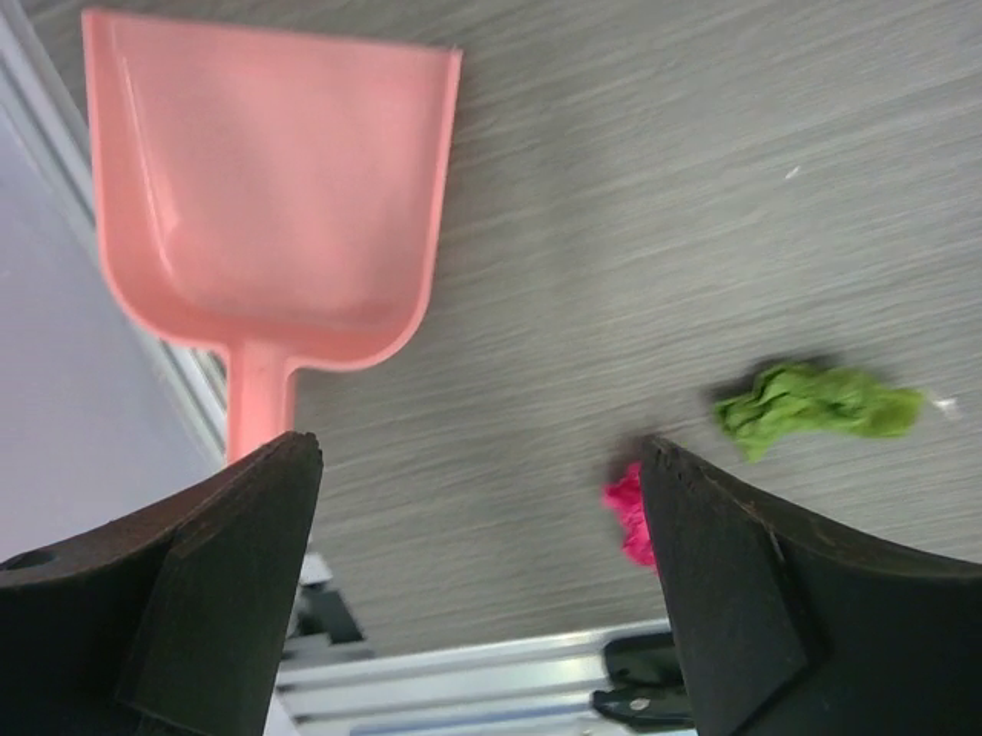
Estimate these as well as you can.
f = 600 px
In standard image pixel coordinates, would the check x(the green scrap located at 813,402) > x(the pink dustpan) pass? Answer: Yes
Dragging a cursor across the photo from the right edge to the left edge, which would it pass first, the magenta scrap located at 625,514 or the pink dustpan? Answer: The magenta scrap
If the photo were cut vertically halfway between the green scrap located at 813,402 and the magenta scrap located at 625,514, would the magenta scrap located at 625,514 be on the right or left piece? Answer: Left
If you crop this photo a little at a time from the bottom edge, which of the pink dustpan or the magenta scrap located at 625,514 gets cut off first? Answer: The magenta scrap
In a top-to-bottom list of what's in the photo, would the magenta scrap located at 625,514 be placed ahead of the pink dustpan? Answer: No
